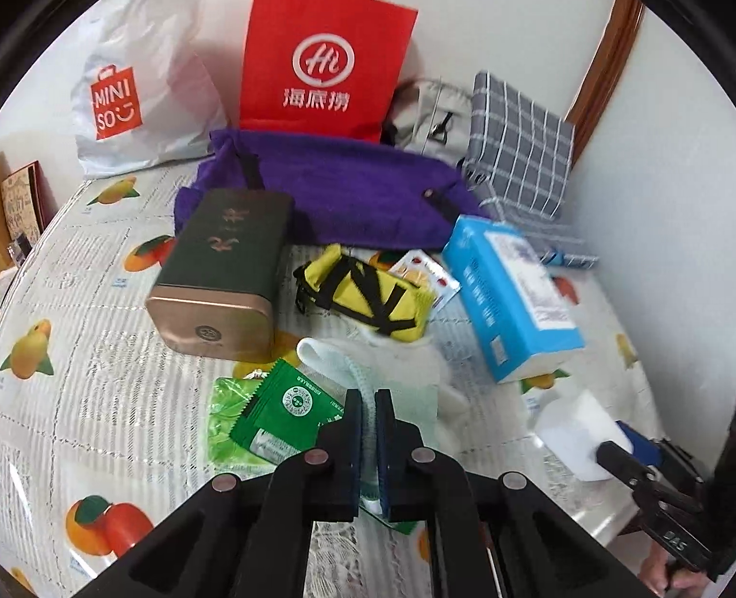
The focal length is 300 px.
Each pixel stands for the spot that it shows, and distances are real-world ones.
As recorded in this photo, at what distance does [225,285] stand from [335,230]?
139 millimetres

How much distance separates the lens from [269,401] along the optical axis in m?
0.120

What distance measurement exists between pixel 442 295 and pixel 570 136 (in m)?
0.492

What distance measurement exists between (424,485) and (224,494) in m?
0.053

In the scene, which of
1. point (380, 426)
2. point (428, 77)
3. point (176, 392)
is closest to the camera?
point (380, 426)

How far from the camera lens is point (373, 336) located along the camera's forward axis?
228 mm

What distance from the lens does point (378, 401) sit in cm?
11.0

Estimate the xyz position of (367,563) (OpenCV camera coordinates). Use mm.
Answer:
(0, 156, 123)

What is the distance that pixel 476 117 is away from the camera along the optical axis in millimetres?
368

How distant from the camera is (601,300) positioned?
400mm

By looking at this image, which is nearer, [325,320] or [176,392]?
[176,392]

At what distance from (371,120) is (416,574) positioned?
1.746 ft

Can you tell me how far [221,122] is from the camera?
353 mm

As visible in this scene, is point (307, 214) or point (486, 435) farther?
point (307, 214)

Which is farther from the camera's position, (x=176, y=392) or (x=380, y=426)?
(x=176, y=392)

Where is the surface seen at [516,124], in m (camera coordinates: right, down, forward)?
(0.243, -0.294, 0.383)

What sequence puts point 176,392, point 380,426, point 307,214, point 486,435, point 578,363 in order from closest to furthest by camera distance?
point 380,426 → point 176,392 → point 486,435 → point 307,214 → point 578,363

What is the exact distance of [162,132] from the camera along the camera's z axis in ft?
0.899

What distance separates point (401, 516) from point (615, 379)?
0.396 m

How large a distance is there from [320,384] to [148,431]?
0.130 metres

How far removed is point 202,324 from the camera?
0.510ft

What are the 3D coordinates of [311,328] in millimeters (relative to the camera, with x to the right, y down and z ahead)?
(-43, 22, 224)

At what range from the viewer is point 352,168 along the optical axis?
40.3cm
